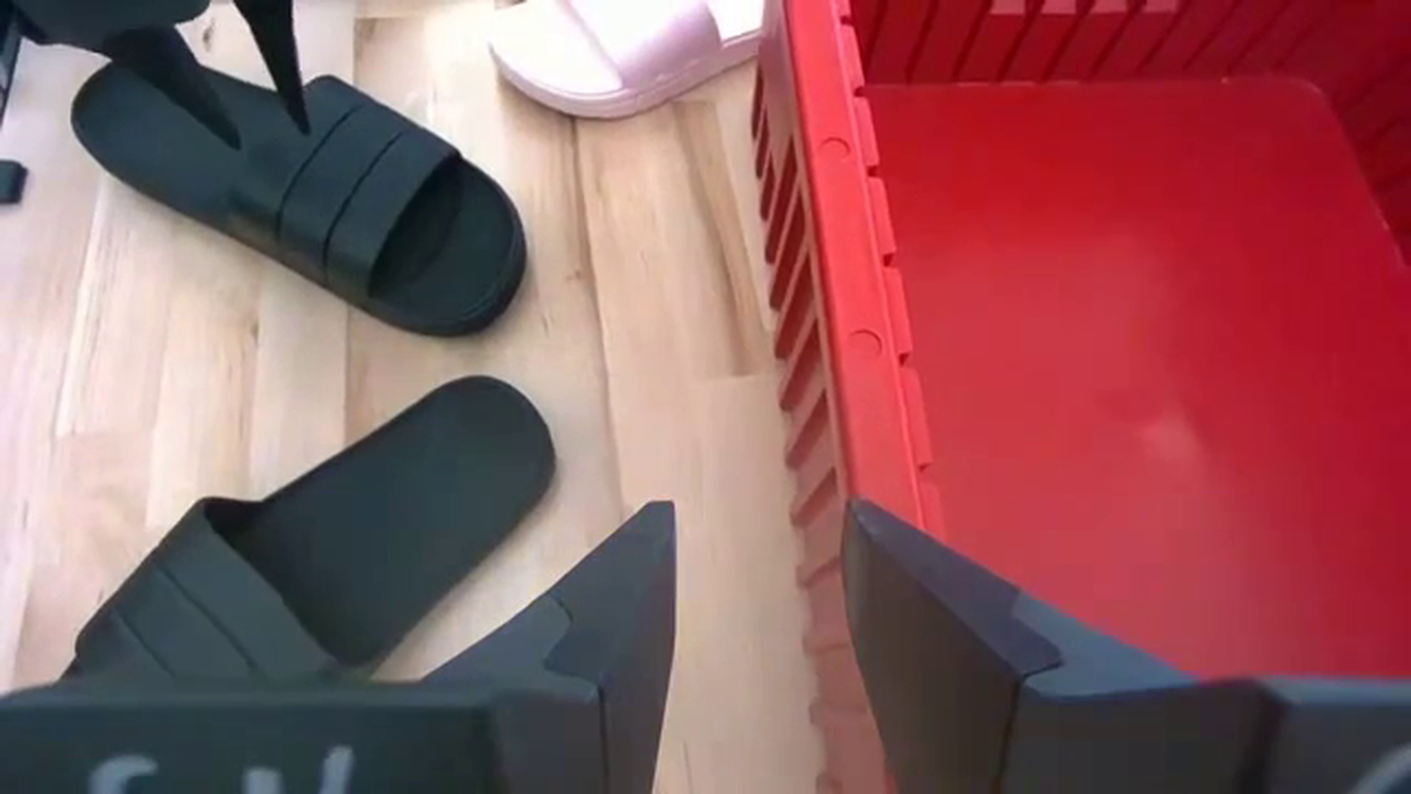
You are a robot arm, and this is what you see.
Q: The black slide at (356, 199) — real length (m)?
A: 0.261 m
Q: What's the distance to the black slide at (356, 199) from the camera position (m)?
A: 0.361 m
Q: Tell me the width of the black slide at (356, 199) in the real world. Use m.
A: 0.101 m
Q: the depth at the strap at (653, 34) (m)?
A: 0.432 m
